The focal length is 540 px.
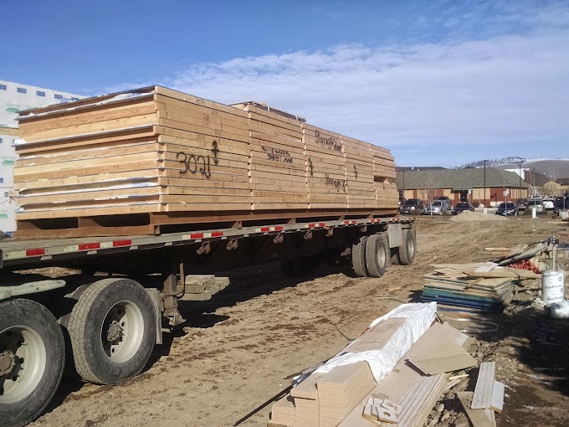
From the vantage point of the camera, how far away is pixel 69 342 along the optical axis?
5479mm

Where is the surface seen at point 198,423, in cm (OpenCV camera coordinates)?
(-79, 194, 492)

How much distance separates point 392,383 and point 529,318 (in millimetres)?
4511

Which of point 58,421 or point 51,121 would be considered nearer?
point 58,421

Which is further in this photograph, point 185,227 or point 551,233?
point 551,233

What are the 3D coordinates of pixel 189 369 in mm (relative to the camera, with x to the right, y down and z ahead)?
(-1162, 1907, 6494)

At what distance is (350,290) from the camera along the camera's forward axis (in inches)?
483

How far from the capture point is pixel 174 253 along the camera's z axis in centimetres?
710

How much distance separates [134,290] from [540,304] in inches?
266

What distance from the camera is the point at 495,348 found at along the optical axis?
7.01m

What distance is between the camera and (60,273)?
741 cm

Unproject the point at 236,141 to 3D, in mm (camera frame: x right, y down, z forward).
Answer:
(-760, -1140, 8403)

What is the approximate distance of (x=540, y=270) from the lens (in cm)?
1282

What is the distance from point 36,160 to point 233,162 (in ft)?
9.42

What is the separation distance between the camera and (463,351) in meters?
6.27

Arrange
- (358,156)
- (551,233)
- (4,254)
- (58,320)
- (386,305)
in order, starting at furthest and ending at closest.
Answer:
(551,233), (358,156), (386,305), (58,320), (4,254)

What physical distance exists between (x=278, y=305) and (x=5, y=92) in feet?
50.0

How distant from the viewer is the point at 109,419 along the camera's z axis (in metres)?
4.95

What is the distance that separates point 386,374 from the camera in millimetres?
5238

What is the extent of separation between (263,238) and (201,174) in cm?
227

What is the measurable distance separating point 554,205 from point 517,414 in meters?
60.4

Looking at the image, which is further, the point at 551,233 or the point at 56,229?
the point at 551,233

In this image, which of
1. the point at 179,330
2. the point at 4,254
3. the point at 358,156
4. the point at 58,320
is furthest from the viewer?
the point at 358,156
